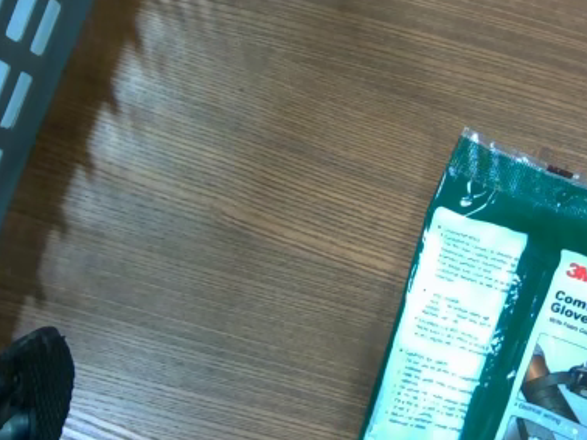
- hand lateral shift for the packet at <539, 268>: right 11.0 cm
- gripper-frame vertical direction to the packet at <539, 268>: down
